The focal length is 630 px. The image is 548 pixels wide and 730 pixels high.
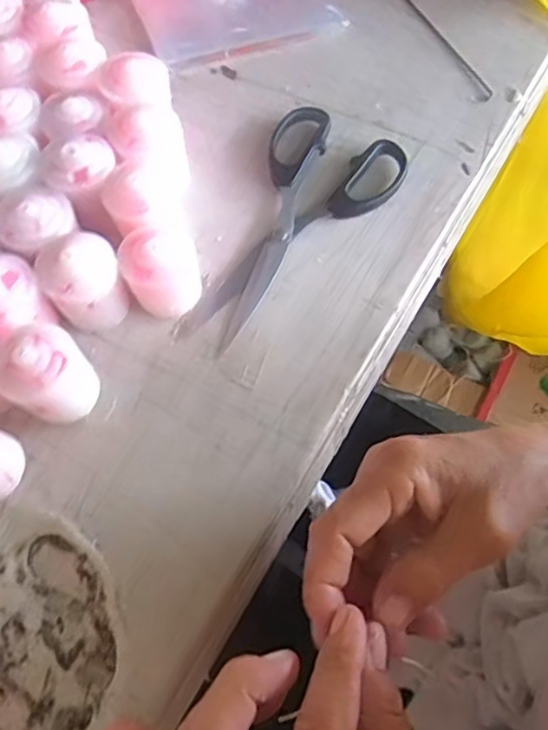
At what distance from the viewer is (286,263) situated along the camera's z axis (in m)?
0.355

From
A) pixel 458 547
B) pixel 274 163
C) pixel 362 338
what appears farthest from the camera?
pixel 274 163

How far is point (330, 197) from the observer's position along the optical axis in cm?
36.8

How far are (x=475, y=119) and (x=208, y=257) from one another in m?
0.199

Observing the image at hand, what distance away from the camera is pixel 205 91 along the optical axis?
0.416 m

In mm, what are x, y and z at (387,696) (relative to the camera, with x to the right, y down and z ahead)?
(39, 115, 217)

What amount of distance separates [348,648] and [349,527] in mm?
43

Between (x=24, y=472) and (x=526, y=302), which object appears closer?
(x=24, y=472)

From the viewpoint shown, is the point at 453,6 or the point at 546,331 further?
the point at 546,331

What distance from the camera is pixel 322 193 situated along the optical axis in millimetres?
370

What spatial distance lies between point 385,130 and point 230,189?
108 millimetres

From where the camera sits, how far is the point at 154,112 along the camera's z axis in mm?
353

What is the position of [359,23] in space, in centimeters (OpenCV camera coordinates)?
(6.1, -24.2, 44.3)

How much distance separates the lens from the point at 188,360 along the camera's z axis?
33.5cm

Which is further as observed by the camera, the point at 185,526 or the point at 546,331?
the point at 546,331

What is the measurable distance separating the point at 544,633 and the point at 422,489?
161 mm

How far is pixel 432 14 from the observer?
44.1 cm

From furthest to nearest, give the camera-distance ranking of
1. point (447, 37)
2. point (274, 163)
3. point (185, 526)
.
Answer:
point (447, 37), point (274, 163), point (185, 526)

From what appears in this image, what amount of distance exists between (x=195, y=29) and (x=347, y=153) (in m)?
0.145

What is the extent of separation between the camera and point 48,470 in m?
0.314

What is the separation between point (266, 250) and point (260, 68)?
0.147 m

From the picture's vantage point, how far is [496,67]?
417mm

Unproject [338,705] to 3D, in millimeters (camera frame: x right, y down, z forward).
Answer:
(21, 110, 204)
